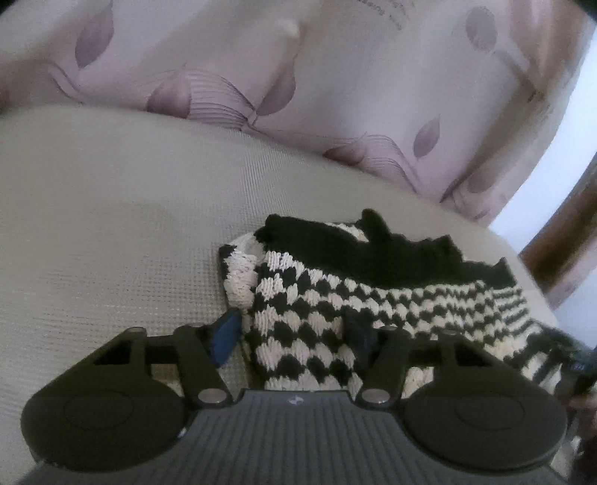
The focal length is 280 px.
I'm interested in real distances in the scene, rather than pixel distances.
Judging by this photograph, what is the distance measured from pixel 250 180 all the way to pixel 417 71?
0.913 feet

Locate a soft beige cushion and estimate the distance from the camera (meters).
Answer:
[112, 224], 0.162 meters

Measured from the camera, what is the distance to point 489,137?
0.41 m

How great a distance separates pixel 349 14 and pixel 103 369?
1.087 ft

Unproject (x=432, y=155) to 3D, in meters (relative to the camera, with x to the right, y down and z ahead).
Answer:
(0.249, -0.164, 0.439)

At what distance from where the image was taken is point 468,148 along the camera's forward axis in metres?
0.44

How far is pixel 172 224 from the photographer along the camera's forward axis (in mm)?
186

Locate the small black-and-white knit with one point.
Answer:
(317, 316)

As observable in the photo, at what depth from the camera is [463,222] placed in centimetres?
51.9

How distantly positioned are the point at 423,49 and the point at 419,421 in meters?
0.40

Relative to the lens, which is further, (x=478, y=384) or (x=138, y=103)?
(x=138, y=103)

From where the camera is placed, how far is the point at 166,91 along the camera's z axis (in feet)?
0.92

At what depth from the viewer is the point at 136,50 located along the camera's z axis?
0.748ft

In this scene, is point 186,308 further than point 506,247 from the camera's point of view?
No

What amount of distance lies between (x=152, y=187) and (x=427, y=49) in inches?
14.52

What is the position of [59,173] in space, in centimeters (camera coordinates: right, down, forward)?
(-19.7, -6.2, 16.6)

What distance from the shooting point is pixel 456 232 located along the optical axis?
44.9cm

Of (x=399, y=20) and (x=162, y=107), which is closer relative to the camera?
(x=399, y=20)

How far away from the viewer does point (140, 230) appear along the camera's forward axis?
0.554 ft
